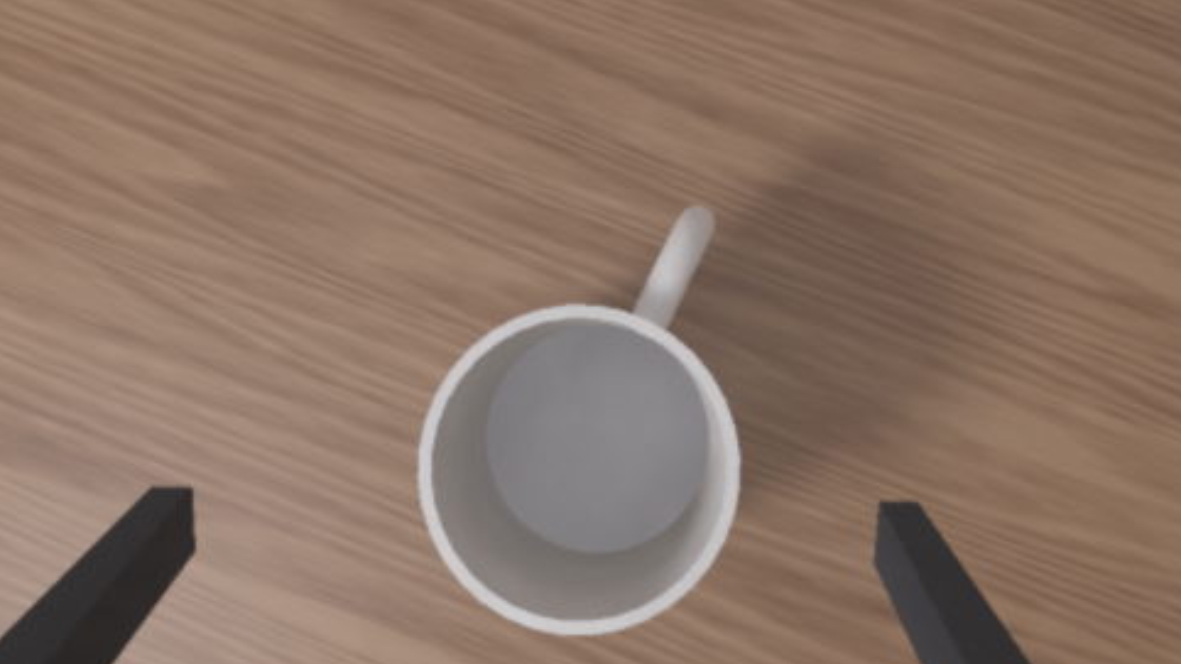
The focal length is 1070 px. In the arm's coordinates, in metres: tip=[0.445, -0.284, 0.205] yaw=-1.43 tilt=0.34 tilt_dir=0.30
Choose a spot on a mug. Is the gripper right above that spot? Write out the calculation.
Mug: at (584, 459)
Spot straight below the gripper: (604, 424)
Error right in the image ≈ -0.007 m
Error up in the image ≈ -0.011 m
Image right, in the arm's axes = (cos(yaw), sin(yaw)) = (cos(-1.43), sin(-1.43)) = (0.140, -0.990)
Image up, in the arm's axes = (-sin(yaw), cos(yaw)) = (0.990, 0.140)
Move = error right * image right + error up * image up = -0.007 * (0.140, -0.990) + (-0.011) * (0.990, 0.140) = (-0.012, 0.005) m
Target = tip + move = (0.445, -0.284) + (-0.012, 0.005) = (0.433, -0.279) m
Distance to move = sqrt((-0.012)^2 + 0.005^2) = 0.013 m
Lined up (within 0.02 m)? 0.013 < 0.02, so yes
